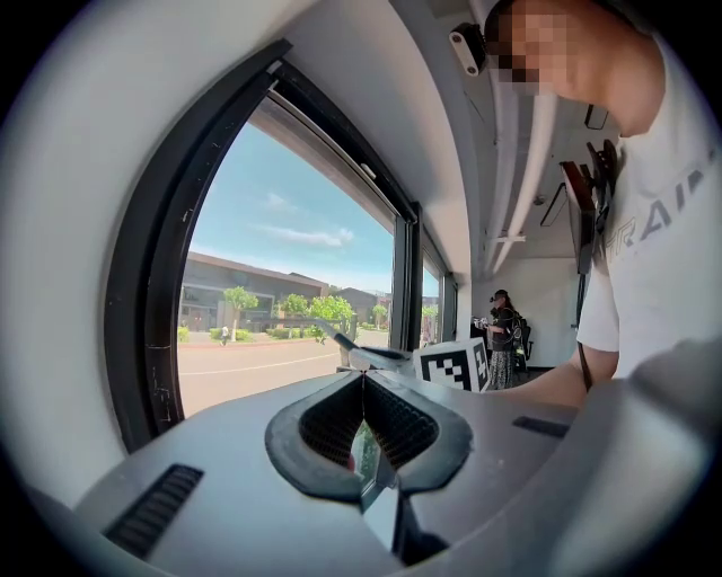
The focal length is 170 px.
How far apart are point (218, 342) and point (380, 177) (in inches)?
27.11

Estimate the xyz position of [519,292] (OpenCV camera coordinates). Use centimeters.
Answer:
(349.6, 9.7, 300.2)

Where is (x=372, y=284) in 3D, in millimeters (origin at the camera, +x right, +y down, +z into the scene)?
(47, -15, 743)

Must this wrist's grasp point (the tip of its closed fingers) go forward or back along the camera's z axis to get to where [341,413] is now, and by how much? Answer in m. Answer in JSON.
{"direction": "back", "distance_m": 0.029}

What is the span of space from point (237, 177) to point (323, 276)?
0.360 m

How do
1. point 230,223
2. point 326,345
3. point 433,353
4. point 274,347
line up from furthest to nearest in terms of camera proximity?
point 326,345 > point 274,347 > point 230,223 > point 433,353

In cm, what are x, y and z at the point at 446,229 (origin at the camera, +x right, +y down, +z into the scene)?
(61.9, -43.5, 114.8)

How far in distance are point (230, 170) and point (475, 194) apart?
4.574 ft

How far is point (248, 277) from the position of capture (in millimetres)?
352

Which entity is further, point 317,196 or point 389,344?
point 389,344

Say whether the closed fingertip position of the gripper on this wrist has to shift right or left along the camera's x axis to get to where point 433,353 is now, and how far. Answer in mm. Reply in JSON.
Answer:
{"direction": "right", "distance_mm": 71}

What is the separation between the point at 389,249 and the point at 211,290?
755mm

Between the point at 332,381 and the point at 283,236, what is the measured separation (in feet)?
1.399

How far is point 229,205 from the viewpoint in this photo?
0.966ft

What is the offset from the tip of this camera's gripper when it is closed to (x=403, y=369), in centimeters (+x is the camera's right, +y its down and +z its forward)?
(4.5, 5.2, 9.5)

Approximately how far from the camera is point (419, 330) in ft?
2.753

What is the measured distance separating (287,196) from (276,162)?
0.329 ft

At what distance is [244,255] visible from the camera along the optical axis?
33.8cm

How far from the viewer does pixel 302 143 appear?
41.6 centimetres

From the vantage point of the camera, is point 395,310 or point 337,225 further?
point 395,310

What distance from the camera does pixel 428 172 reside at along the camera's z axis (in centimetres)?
65.6

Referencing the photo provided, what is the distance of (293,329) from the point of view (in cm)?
45.1

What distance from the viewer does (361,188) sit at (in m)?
0.658

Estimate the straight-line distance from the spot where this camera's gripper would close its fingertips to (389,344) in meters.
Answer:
0.741

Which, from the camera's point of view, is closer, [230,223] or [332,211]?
[230,223]

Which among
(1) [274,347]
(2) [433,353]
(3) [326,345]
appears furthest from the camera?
(3) [326,345]

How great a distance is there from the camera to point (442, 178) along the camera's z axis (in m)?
0.673
